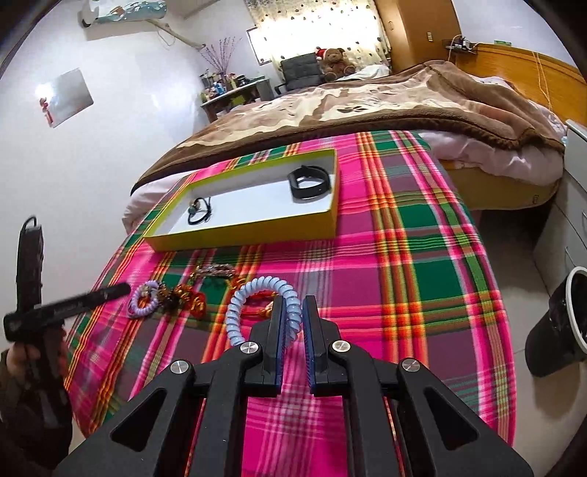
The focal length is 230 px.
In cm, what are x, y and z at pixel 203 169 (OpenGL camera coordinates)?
(-21.8, 19.0, -50.7)

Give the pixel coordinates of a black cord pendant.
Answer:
[200,212]

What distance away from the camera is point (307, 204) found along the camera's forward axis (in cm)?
26.7

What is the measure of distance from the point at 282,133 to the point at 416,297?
0.555 metres

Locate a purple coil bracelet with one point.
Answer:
(143,299)

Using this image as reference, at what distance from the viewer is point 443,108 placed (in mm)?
406

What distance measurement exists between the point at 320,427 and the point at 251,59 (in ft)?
9.917

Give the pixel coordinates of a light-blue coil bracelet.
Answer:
[238, 308]

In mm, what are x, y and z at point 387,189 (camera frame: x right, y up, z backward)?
(113, 68, -244)

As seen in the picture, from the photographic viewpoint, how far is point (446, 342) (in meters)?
0.115

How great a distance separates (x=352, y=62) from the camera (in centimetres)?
176.4

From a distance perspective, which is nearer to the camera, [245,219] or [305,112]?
[245,219]

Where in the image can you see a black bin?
[561, 323]

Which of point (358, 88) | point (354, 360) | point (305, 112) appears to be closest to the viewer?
point (354, 360)

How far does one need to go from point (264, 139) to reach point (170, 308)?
518 millimetres

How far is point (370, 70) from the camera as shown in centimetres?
168.7

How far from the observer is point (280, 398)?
0.126 meters

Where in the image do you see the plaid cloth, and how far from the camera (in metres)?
[403,257], 0.176 metres

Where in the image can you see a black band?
[310,181]

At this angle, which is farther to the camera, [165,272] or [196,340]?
[165,272]

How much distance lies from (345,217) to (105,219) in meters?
1.615

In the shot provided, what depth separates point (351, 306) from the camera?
0.162 meters

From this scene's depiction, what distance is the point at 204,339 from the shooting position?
0.177m
